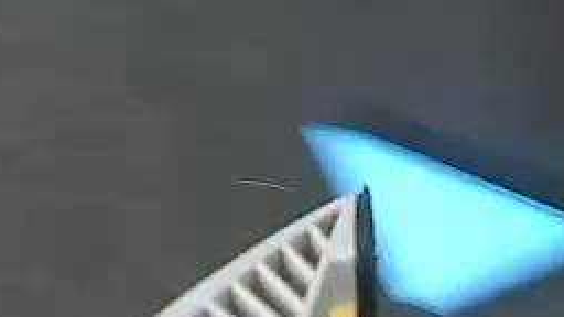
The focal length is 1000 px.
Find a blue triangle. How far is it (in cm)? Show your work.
Position in the image: (443, 230)
Edge pixels: (409, 304), (463, 169)
Size in pixels = √((463 - 409)² + (304 - 169)²) = 145 px
Real size ≈ 2.4 cm
Depth = focal length × real size / size in pixels = 1000 × 2.4 / 145 = 16.6 cm
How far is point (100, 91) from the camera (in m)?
0.185
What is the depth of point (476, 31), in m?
0.170
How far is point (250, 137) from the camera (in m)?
0.180
